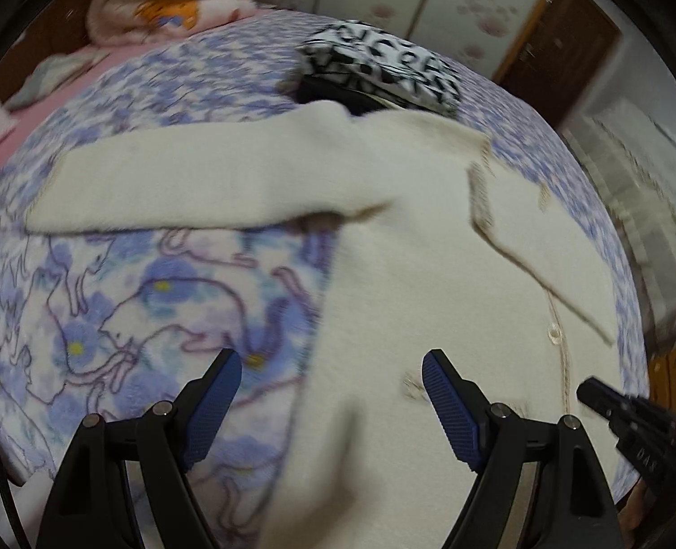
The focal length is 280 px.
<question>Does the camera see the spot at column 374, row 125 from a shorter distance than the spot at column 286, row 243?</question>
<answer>No.</answer>
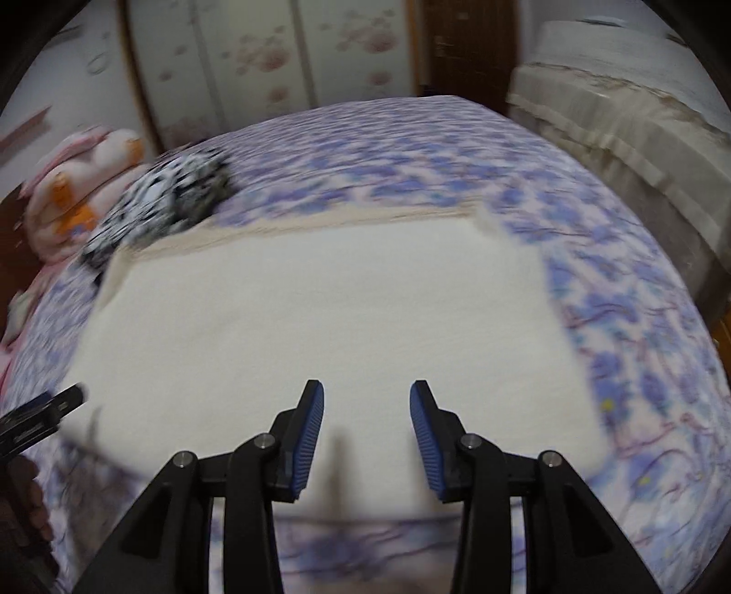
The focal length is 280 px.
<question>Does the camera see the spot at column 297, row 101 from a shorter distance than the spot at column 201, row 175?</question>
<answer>No.</answer>
